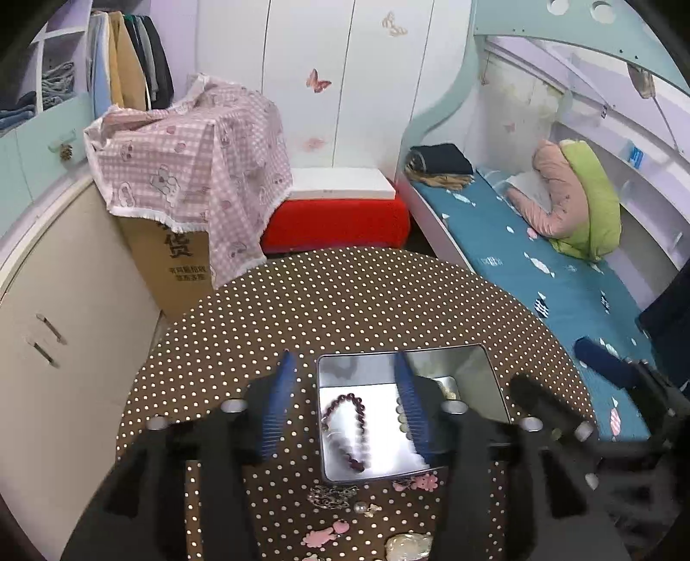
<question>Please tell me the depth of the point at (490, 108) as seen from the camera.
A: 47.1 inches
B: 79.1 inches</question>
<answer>A: 47.1 inches</answer>
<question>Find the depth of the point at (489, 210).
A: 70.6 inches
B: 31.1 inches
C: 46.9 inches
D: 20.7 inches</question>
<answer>C: 46.9 inches</answer>
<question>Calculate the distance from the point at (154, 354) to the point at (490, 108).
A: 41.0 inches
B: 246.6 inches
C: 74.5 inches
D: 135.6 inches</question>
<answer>C: 74.5 inches</answer>
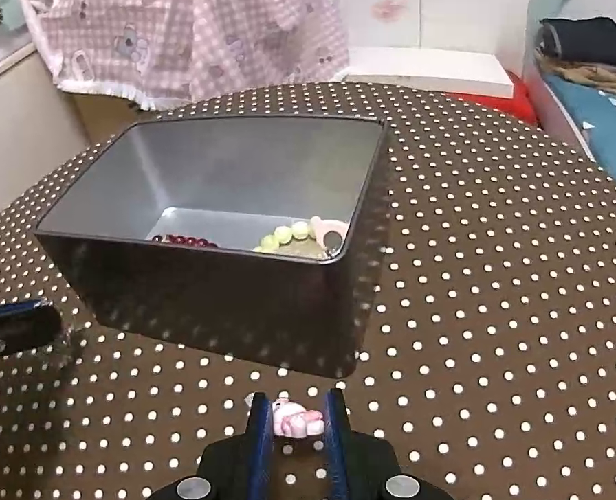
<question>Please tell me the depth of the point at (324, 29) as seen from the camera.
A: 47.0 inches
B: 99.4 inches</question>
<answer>A: 47.0 inches</answer>
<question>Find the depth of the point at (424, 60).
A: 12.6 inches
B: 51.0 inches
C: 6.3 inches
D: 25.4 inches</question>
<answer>B: 51.0 inches</answer>
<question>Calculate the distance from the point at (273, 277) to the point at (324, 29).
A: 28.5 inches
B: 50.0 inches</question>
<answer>B: 50.0 inches</answer>
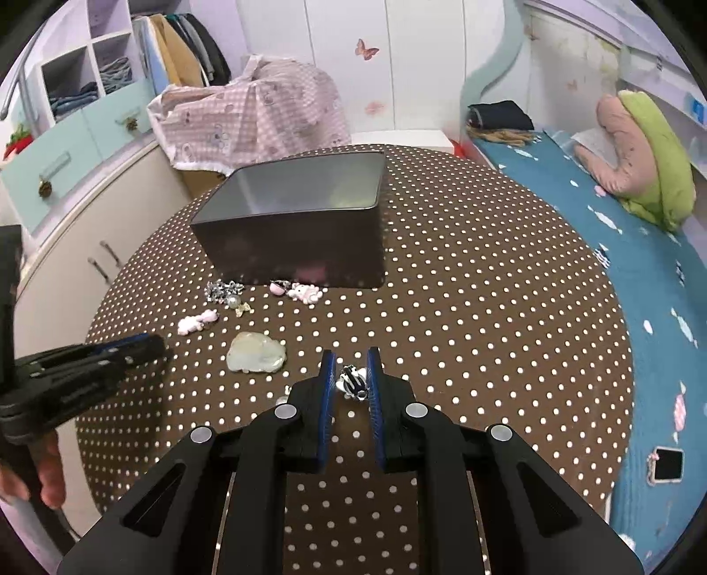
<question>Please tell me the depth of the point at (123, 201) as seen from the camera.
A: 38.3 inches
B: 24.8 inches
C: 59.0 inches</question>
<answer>B: 24.8 inches</answer>
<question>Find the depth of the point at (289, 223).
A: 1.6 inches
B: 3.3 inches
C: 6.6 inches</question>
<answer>C: 6.6 inches</answer>
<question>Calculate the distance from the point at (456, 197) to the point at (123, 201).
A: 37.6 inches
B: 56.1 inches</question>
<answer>A: 37.6 inches</answer>
